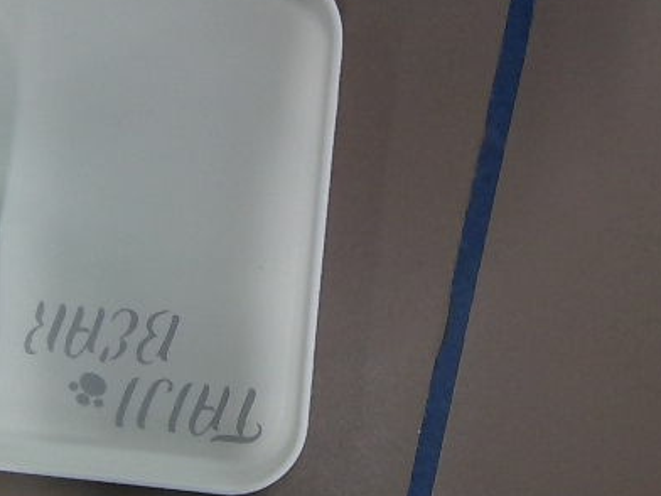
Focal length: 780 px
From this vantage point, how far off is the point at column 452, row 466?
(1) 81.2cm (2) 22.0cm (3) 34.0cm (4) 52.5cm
3
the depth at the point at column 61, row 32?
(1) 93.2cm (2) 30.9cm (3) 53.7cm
2
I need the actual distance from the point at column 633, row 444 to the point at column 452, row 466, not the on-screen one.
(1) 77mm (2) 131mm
1
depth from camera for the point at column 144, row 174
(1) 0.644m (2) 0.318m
2
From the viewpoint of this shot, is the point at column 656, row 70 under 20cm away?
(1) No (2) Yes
1
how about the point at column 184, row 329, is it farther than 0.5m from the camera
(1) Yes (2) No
2
